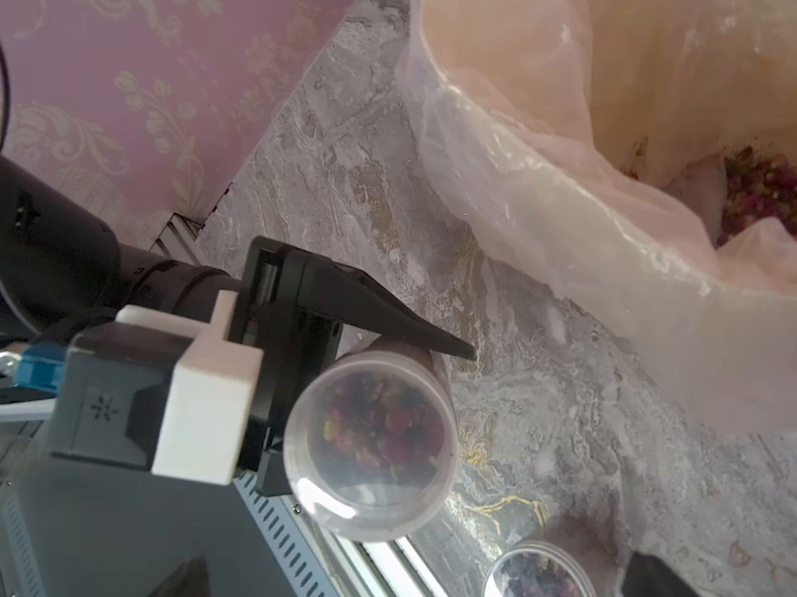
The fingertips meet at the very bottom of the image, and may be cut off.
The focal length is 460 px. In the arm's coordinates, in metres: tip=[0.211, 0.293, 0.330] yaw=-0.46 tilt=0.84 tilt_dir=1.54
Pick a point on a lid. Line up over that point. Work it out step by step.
Lid: at (368, 436)
Spot straight below the gripper: (582, 498)
Gap right in the picture ≈ -0.040 m
Gap up in the picture ≈ 0.031 m
Picture right, in the arm's axes = (cos(yaw), sin(yaw)) = (cos(-0.46), sin(-0.46)) = (0.896, -0.444)
Picture up, in the arm's axes = (-sin(yaw), cos(yaw)) = (0.444, 0.896)
Move = gap right × picture right + gap up × picture up = -0.040 × (0.896, -0.444) + 0.031 × (0.444, 0.896) = (-0.022, 0.046) m
Target = tip + move = (0.211, 0.293) + (-0.022, 0.046) = (0.189, 0.339) m
Distance to move = √((-0.022)² + 0.046²) = 0.051 m
Lined up before the move (within 0.02 m)? 0.051 ≥ 0.02, so no
